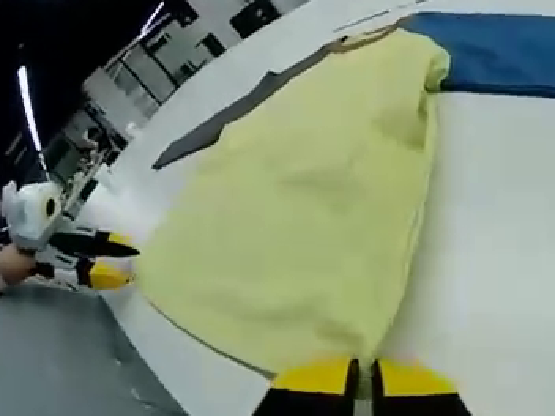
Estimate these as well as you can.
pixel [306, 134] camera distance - 0.289 meters.
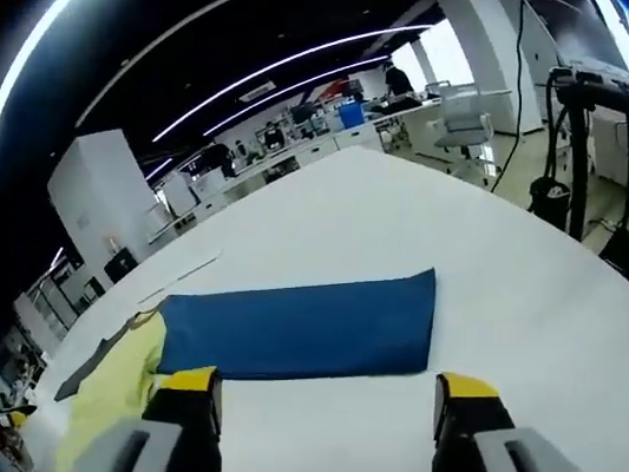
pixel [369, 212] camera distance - 0.357 meters.
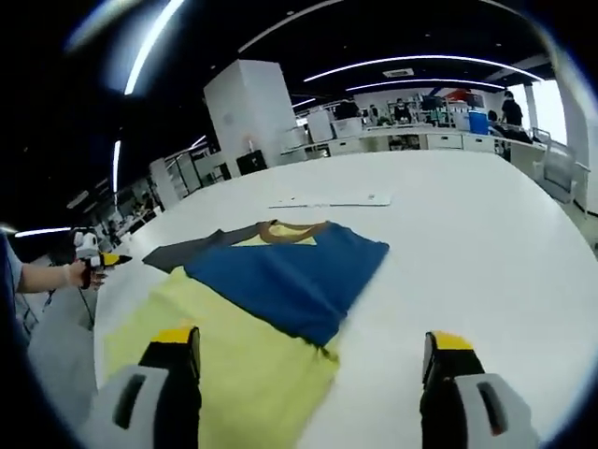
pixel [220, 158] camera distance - 3.026 meters.
